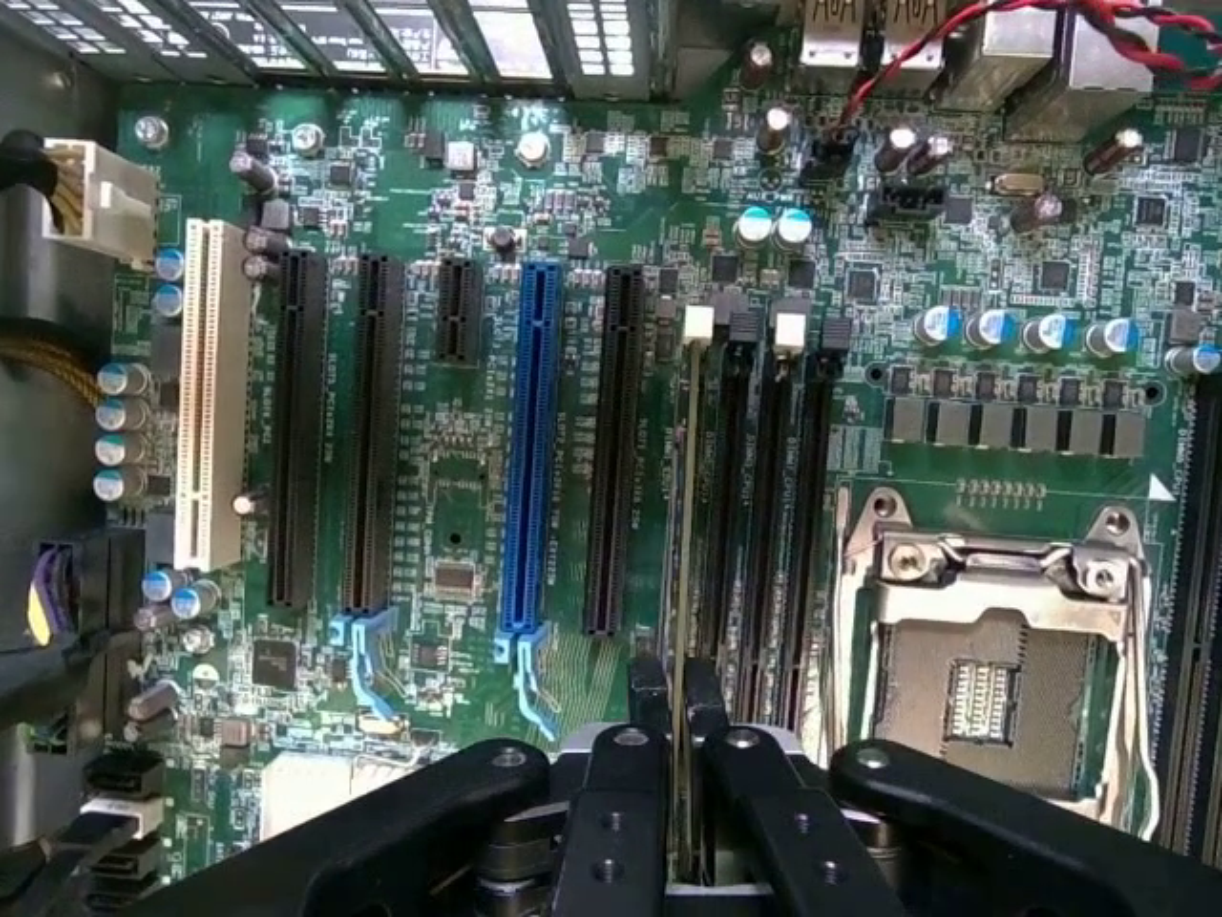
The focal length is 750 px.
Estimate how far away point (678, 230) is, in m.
0.19
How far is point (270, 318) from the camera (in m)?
0.19
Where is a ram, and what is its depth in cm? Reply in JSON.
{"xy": [684, 518], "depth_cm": 18.2}
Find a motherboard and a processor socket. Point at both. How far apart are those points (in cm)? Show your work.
Motherboard: at (449, 411), depth: about 19.2 cm
Processor socket: at (986, 669), depth: about 18.4 cm
Offset across the image: about 14.8 cm
Depth offset = 19.2 - 18.4 = 0.8 cm
Straight-line distance = sqrt(offset across the image^2 + depth offset^2) = sqrt(14.8^2 + 0.8^2) = 14.8 cm
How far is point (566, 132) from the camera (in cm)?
18.7
